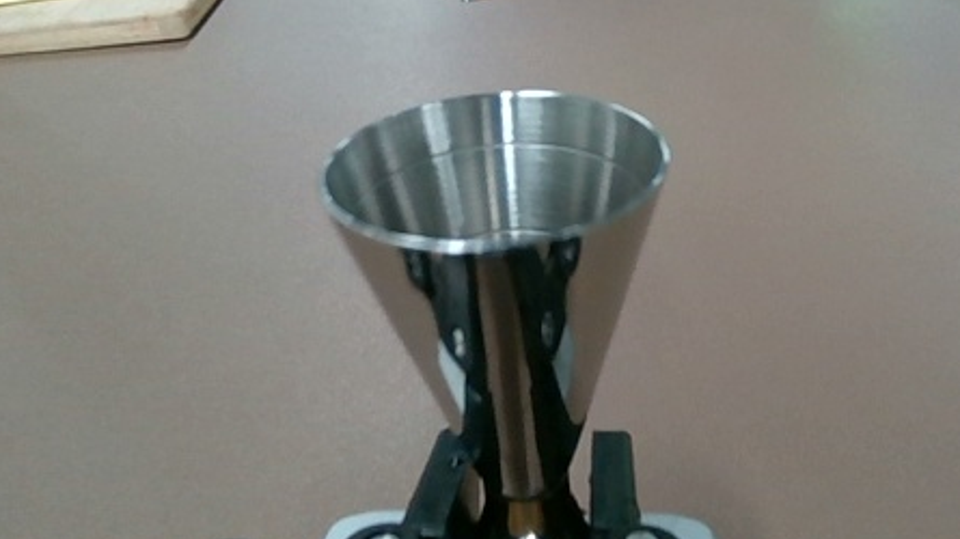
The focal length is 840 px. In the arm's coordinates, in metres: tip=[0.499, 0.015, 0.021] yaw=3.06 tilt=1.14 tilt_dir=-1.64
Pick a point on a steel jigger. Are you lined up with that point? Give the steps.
Steel jigger: at (501, 220)
Spot straight below the gripper: (532, 480)
Error right in the picture ≈ 0.000 m
Error up in the picture ≈ -0.002 m
Picture right, in the arm's axes = (cos(yaw), sin(yaw)) = (cos(3.06), sin(3.06)) = (-0.997, 0.082)
Picture up, in the arm's axes = (-sin(yaw), cos(yaw)) = (-0.082, -0.997)
Move = error right × picture right + error up × picture up = 0.000 × (-0.997, 0.082) + (-0.002) × (-0.082, -0.997) = (0.000, 0.002) m
New position = tip + move = (0.499, 0.015) + (0.000, 0.002) = (0.499, 0.017) m
Distance to move = √(0.000² + 0.002²) = 0.002 m
Lined up (within 0.02 m)? 0.002 < 0.02, so yes
